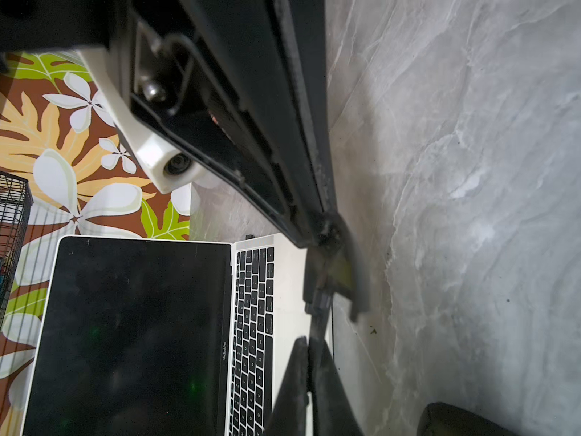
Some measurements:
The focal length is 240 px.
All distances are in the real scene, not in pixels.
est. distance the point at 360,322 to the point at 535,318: 0.12 m
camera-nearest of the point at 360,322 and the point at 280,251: the point at 360,322
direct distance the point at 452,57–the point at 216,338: 0.42 m
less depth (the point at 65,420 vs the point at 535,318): the point at 535,318
